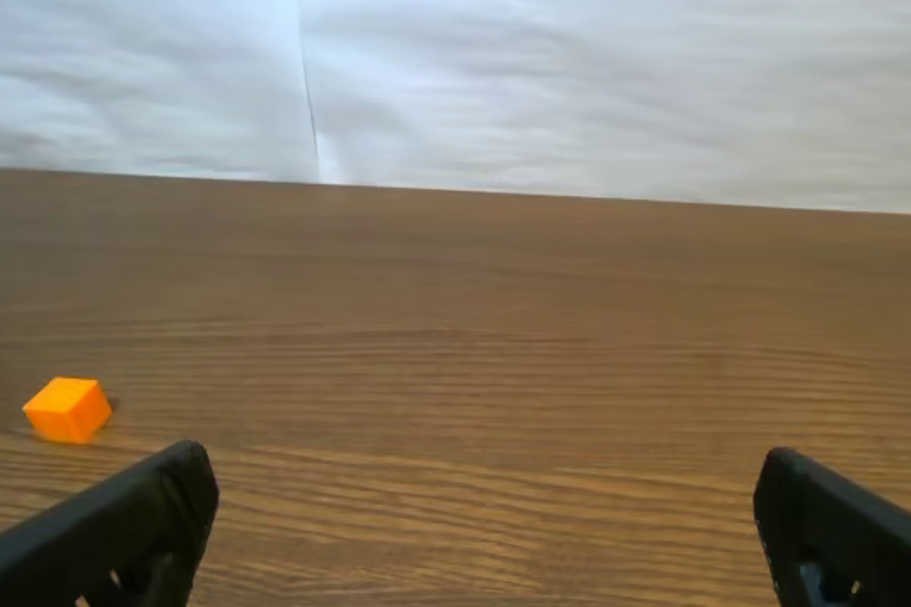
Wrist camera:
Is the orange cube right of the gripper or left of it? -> Left
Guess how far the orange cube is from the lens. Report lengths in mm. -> ~312 mm
